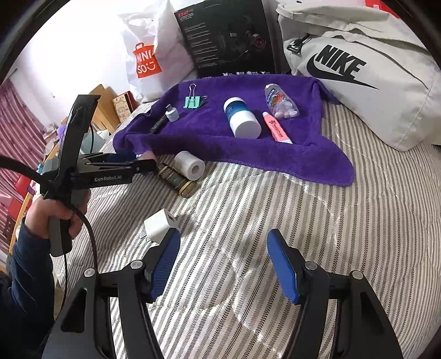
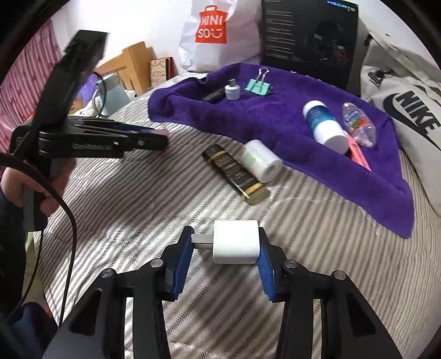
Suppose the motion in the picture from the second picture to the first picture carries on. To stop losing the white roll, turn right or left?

left

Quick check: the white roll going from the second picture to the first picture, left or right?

left

